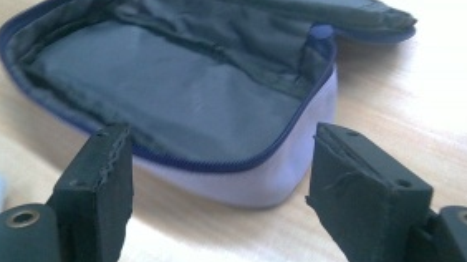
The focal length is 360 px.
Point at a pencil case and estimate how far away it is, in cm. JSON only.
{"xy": [187, 53], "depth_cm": 26.2}
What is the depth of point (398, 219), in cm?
6.9
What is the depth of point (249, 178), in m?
0.155
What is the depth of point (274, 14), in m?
0.230
